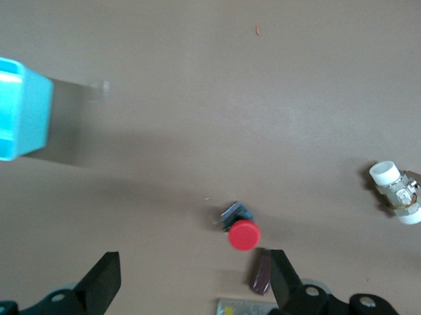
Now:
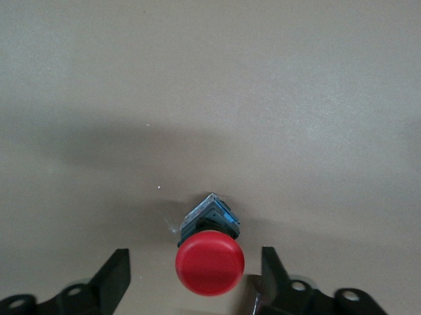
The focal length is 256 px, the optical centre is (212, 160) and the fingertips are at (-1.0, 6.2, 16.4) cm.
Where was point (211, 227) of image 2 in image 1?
[242, 219]
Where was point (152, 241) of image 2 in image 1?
[203, 229]
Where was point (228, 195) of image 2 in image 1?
[246, 202]
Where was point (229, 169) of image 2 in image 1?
[246, 187]
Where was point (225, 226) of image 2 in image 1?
[247, 218]
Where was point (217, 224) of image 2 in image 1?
[243, 218]
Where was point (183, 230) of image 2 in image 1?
[224, 222]
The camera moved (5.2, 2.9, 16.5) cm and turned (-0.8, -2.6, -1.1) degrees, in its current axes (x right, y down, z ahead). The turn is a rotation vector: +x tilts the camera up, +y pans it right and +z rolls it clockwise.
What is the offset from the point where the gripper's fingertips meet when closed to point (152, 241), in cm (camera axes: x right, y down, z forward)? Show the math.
Same point in image 1: (203, 229)
Lens distortion: small
With the camera's turn undone = (203, 229) rotated by (0.8, 2.6, 1.1) degrees = (213, 225)
Parallax in x = 213 − 152 = 61 px
Pixels from centre = 213 − 212 = 1 px
Depth = (focal length × move right − pixels from centre × move ahead) / parallax = (256 × 5.2 − 1 × 16.5) / 61 = (1331.2 − 16.5) / 61 = 1314.7 / 61 = 21.6 cm
Right of the camera = (x − centre x) × depth / focal length = (152 − 212) × 21.6 / 256 = -5.1 cm
Down from the camera = (y − centre y) × depth / focal length = (241 − 160) × 21.6 / 256 = 6.8 cm
From the fingertips = (right, down, depth) − fingertips = (-5.1, 6.8, 21.6) − (-1.0, 6.2, 16.4) = (-4.1, 0.6, 5.2) cm
Between the fingers? no
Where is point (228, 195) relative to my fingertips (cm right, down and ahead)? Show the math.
Same point in image 1: (246, 202)
Lens distortion: small
With the camera's turn undone = (246, 202) rotated by (0.8, 2.6, 1.1) degrees = (257, 199)
Parallax in x = 257 − 228 = 29 px
Pixels from centre = 257 − 212 = 45 px
Depth = (focal length × move right − pixels from centre × move ahead) / parallax = (256 × 5.2 − 45 × 16.5) / 29 = (1331.2 − 742.5) / 29 = 588.7 / 29 = 20.3 cm
Right of the camera = (x − centre x) × depth / focal length = (228 − 212) × 20.3 / 256 = 1.3 cm
Down from the camera = (y − centre y) × depth / focal length = (195 − 160) × 20.3 / 256 = 2.8 cm
From the fingertips = (right, down, depth) − fingertips = (1.3, 2.8, 20.3) − (-1.0, 6.2, 16.4) = (2.3, -3.4, 3.9) cm
Between the fingers? no
